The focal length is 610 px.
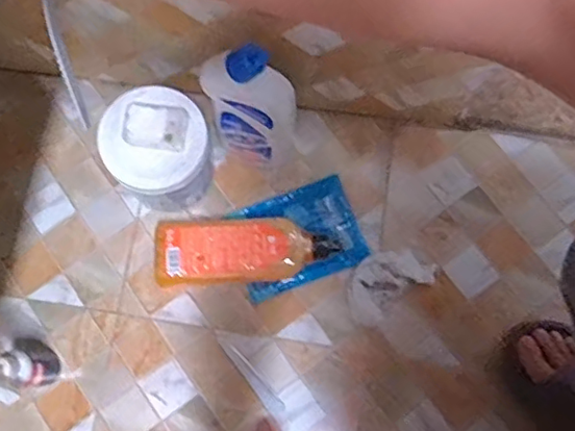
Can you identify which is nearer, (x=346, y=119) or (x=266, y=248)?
(x=266, y=248)

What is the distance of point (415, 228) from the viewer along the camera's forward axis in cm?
74.4

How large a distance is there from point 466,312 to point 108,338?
0.419 m

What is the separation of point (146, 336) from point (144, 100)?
0.275m

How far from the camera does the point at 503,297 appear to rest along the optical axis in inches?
28.27

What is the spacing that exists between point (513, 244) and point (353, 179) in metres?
0.209

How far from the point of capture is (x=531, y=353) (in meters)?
0.686

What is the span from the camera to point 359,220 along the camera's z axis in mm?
740

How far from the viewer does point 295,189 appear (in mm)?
747

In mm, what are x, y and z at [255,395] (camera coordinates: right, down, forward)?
(-37, 207, 701)

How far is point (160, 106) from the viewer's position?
627mm

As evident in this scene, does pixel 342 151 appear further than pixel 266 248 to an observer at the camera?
Yes

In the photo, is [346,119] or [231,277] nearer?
[231,277]

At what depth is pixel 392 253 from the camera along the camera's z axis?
71.5 cm

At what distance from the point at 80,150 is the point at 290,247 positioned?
0.981 feet

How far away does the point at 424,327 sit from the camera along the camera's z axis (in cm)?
70.3

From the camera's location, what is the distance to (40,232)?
736 millimetres

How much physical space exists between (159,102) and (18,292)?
0.296 m

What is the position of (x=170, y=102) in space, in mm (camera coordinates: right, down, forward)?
(-123, -119, 636)

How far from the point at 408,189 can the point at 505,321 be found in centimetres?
19.2

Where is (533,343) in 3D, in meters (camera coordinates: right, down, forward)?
(0.278, 0.144, 0.690)
